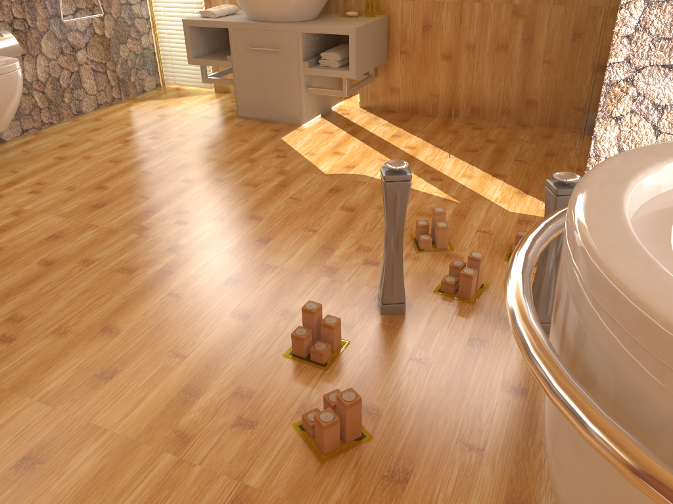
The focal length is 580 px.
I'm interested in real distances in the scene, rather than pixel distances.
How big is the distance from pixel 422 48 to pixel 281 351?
2.46 metres

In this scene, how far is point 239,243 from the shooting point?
2223 mm

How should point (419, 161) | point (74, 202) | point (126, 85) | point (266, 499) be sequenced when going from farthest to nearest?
point (126, 85) → point (419, 161) → point (74, 202) → point (266, 499)

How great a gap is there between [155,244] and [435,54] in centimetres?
213

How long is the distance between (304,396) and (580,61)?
2424 millimetres

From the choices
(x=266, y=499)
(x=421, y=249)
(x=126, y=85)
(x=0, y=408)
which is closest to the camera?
(x=266, y=499)

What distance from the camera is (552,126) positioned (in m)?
3.12

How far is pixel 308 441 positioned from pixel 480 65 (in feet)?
6.73

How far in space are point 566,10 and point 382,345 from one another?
209 cm

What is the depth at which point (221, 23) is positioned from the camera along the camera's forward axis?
342 cm

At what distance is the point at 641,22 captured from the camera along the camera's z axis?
1916 millimetres

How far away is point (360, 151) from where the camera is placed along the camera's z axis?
10.1ft

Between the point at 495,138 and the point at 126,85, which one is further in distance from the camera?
the point at 126,85

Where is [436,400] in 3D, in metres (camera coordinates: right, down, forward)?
(0.25, 0.38, 1.47)

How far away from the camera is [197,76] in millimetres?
4269

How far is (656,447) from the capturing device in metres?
0.65

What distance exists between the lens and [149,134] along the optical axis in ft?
11.2

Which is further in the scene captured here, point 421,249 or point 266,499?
point 421,249

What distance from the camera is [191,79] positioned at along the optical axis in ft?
14.1

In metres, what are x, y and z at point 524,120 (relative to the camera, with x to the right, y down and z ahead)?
(0.97, -0.68, 3.01)

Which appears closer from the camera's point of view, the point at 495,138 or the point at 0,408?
the point at 0,408

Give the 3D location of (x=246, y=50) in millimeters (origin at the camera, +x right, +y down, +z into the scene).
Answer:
(-527, -1188, 3426)

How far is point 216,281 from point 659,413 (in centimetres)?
155
